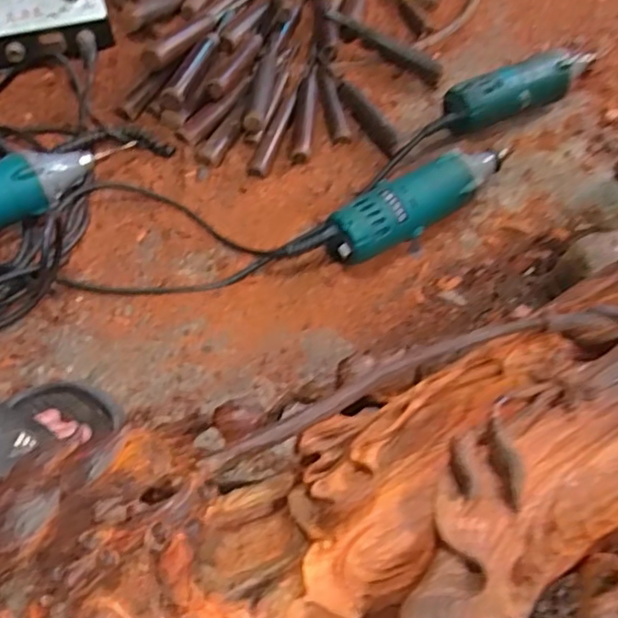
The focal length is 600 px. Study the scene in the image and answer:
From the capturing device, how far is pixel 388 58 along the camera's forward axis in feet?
2.281

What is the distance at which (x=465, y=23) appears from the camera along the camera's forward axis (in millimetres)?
754

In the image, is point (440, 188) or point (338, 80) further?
point (338, 80)

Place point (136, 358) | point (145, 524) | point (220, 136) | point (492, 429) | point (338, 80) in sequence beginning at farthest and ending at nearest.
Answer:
1. point (338, 80)
2. point (220, 136)
3. point (136, 358)
4. point (492, 429)
5. point (145, 524)

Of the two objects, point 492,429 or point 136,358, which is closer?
point 492,429

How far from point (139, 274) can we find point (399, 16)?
0.488 m

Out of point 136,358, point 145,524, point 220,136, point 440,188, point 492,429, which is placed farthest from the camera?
point 220,136

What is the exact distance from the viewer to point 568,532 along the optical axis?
25.6 cm

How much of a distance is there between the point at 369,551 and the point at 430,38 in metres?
0.652

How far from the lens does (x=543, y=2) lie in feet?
2.671

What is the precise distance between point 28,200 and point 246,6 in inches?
14.97

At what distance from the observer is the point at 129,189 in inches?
22.47

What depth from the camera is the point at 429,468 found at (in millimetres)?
266

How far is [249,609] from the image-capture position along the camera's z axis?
0.774 feet

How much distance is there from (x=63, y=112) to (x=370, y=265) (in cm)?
35.9

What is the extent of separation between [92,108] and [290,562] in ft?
1.769

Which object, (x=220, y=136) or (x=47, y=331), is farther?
(x=220, y=136)

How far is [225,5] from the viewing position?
0.715m

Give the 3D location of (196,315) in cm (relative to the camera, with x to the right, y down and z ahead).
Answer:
(-9.5, 0.6, 50.9)

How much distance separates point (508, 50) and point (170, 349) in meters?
0.571

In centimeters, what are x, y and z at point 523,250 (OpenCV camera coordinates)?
(20.0, -5.4, 56.0)

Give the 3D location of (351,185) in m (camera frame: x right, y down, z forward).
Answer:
(0.042, -0.121, 0.587)

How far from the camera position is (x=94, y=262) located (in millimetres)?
537
